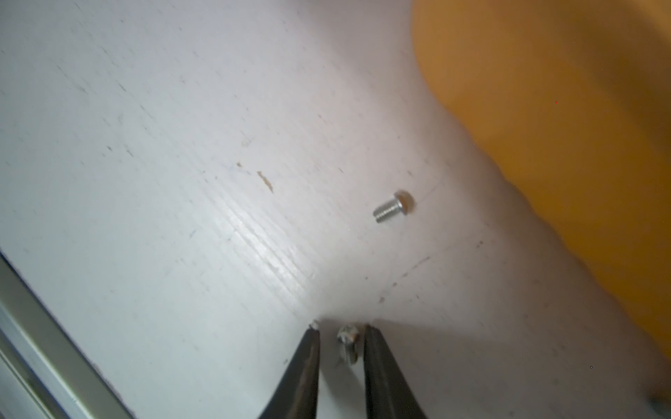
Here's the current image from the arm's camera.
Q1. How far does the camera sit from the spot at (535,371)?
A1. The depth is 92 mm.

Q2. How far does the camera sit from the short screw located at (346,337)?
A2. The depth is 95 mm.

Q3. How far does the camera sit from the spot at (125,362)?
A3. The depth is 108 mm.

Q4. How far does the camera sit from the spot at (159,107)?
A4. The depth is 104 mm.

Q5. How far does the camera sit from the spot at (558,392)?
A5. The depth is 91 mm.

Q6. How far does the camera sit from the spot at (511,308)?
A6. The depth is 92 mm.

